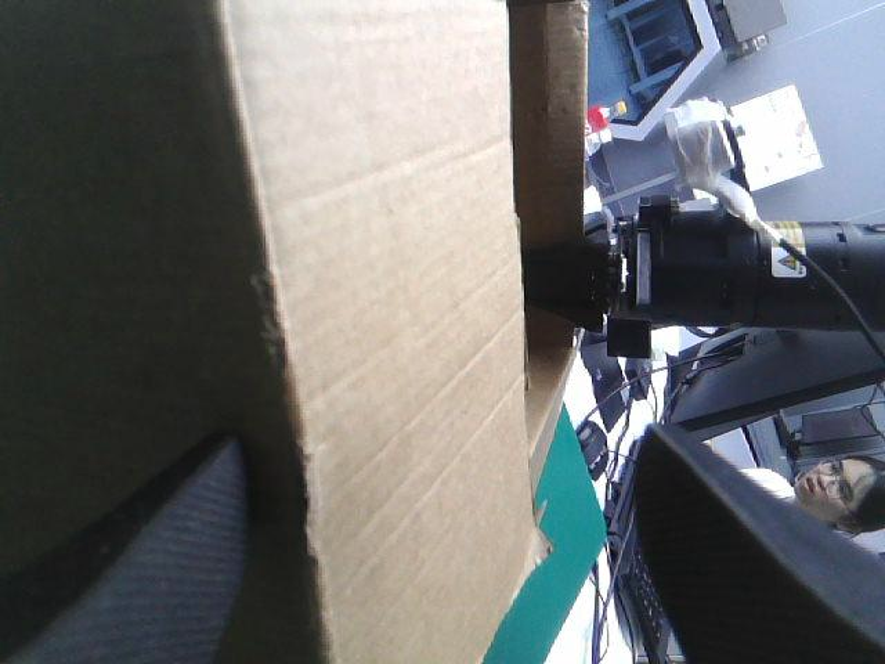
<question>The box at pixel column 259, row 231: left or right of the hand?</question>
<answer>left</answer>
